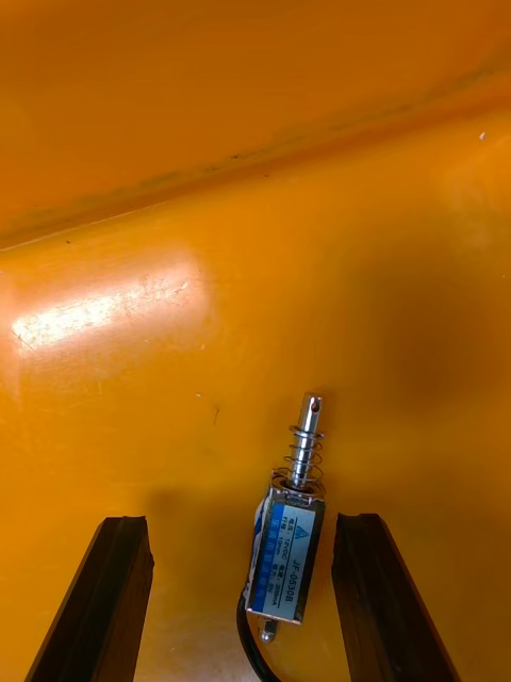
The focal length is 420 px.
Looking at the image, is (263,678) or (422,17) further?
(263,678)

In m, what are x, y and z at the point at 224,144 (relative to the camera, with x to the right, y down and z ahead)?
(-0.005, -0.044, 0.099)

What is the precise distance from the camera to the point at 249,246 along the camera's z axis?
11.2 cm

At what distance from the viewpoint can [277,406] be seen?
0.112m

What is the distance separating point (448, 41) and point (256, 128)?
0.137ft

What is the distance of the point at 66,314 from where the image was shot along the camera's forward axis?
0.114 meters

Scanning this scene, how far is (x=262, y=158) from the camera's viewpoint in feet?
0.354

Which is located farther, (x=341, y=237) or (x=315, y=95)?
(x=341, y=237)

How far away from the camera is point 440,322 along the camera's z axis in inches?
4.34

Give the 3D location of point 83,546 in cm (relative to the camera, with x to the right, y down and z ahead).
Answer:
(-4.5, 6.0, 11.5)

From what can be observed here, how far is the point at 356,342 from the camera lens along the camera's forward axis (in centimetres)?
11.1

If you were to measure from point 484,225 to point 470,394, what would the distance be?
0.045 m

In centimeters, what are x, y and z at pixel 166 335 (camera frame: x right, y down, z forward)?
(-2.1, 0.1, 11.3)

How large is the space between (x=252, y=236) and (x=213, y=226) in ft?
0.036

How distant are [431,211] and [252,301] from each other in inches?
2.08

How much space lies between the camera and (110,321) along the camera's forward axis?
0.114m

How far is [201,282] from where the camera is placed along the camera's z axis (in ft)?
0.369

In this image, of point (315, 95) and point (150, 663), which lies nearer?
point (315, 95)

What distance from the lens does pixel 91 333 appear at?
0.114 metres

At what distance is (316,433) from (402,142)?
0.080 m

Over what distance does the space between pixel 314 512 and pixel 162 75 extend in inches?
3.71
